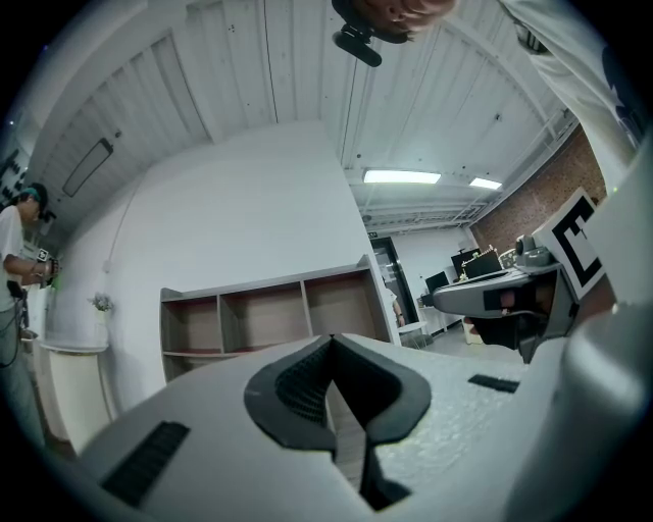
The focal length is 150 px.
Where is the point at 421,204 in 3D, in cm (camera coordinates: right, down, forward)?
(204.3, -119.3, 292.8)

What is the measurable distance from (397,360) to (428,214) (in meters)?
4.441

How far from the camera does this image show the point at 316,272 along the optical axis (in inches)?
25.46

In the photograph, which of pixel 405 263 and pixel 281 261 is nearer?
pixel 281 261

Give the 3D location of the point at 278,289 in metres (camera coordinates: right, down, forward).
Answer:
(-0.186, 0.112, 0.558)

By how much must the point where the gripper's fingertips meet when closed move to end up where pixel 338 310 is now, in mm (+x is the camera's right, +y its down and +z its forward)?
(36, 159, 506)

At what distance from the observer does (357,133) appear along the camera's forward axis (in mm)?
1498

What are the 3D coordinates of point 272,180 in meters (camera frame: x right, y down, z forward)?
(-0.341, -0.491, 0.870)

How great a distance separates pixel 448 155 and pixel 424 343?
3.571 m

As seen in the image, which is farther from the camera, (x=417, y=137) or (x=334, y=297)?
(x=417, y=137)

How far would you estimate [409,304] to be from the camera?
3.337m

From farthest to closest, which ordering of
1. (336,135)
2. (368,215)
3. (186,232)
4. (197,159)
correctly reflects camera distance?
(368,215)
(336,135)
(197,159)
(186,232)

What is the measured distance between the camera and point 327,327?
58.8 cm

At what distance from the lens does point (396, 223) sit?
3766 mm

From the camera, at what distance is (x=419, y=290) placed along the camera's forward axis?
11.059ft

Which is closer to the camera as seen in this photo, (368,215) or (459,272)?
(368,215)

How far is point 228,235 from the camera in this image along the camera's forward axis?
2.343ft

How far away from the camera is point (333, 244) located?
2.392ft

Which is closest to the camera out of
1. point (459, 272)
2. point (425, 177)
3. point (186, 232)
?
point (186, 232)

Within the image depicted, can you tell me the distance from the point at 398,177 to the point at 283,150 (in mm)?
1438

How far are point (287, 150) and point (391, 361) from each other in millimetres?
1337

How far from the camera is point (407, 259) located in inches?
143.92

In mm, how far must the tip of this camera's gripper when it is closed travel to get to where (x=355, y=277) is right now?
537

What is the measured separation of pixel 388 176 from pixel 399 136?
638mm

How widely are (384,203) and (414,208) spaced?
2.673 ft

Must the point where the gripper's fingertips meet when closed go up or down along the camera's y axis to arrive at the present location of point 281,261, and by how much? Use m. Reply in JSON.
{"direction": "up", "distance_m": 0.043}

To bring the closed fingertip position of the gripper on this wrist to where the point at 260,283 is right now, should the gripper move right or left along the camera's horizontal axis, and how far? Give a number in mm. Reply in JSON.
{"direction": "left", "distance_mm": 252}
